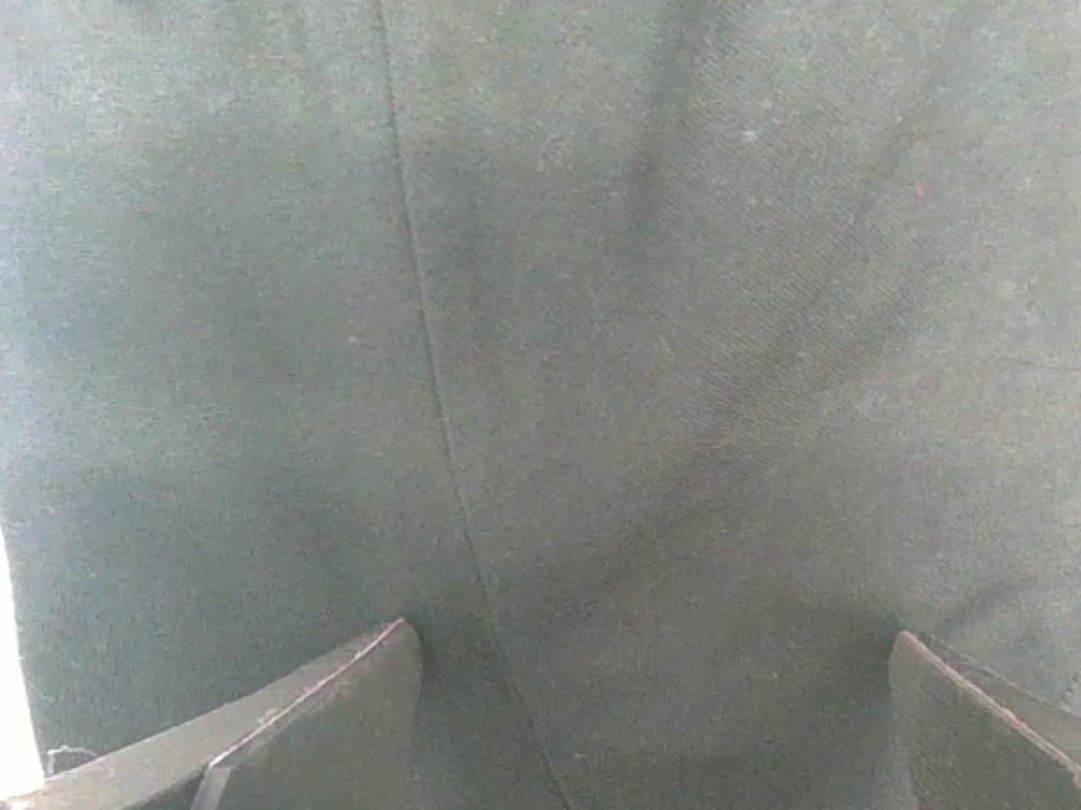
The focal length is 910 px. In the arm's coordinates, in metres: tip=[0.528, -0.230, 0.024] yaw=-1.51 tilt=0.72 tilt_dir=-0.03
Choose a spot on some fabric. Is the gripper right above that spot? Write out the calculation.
Fabric: at (738, 326)
Going straight down, the gripper lands at: (647, 645)
Offset right in the picture ~ 0.014 m
Offset up in the picture ~ 0.052 m
Picture right, in the arm's axes = (cos(yaw), sin(yaw)) = (cos(-1.51), sin(-1.51)) = (0.061, -0.998)
Picture up, in the arm's axes = (-sin(yaw), cos(yaw)) = (0.998, 0.061)
Move = offset right * picture right + offset up * picture up = 0.014 * (0.061, -0.998) + 0.052 * (0.998, 0.061) = (0.053, -0.011) m
Target = tip + move = (0.528, -0.230) + (0.053, -0.011) = (0.581, -0.241) m
Length of the move = sqrt(0.053**2 + (-0.011)**2) = 0.054 m
Lined up (within 0.02 m)? 0.054 >= 0.02, so no
